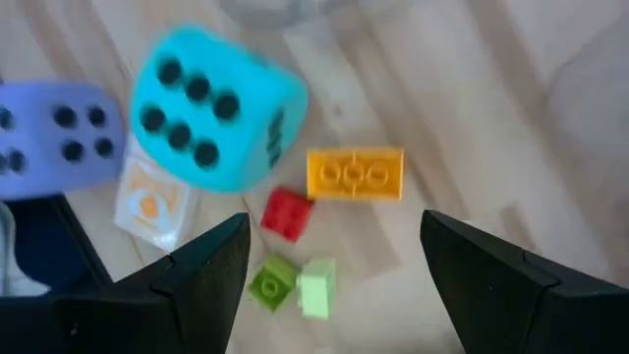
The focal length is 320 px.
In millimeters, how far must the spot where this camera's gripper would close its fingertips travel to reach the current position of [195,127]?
112

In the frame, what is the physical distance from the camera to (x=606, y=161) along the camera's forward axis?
0.625 ft

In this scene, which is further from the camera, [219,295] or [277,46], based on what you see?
[277,46]

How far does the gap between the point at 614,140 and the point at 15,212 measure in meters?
0.523

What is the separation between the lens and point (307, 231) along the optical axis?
0.255 m

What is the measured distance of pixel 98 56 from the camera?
276mm

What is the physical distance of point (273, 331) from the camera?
283 mm

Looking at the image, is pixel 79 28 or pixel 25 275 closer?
pixel 79 28

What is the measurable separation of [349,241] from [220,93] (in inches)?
5.68

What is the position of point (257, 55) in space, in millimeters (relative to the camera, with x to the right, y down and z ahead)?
(-42, -90, 239)

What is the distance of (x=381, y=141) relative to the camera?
0.744ft

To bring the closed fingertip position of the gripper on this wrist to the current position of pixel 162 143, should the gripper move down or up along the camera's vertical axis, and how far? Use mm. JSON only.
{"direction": "up", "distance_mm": 38}

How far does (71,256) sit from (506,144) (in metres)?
0.408

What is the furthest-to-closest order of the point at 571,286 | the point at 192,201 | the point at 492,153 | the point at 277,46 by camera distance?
the point at 192,201, the point at 277,46, the point at 492,153, the point at 571,286

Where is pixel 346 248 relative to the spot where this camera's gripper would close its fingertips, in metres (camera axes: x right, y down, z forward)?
(0.016, 0.038, 0.140)

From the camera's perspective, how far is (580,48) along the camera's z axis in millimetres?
185

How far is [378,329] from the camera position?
10.02 inches

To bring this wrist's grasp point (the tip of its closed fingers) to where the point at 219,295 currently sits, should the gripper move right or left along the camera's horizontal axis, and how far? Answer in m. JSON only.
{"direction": "left", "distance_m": 0.034}

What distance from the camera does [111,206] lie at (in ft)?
1.000

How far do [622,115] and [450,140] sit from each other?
0.306ft

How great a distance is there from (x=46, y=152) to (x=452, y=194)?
27.9 centimetres

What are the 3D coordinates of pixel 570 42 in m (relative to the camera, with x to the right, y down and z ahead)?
(0.151, -0.078, 0.186)

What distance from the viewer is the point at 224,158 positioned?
0.179 m

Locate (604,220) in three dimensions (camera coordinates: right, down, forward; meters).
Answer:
(0.183, 0.028, 0.198)

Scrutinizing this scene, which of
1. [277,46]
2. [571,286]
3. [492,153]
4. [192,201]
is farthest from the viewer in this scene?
[192,201]

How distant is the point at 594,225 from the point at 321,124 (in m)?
0.189

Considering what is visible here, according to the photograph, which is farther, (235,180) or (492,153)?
(492,153)
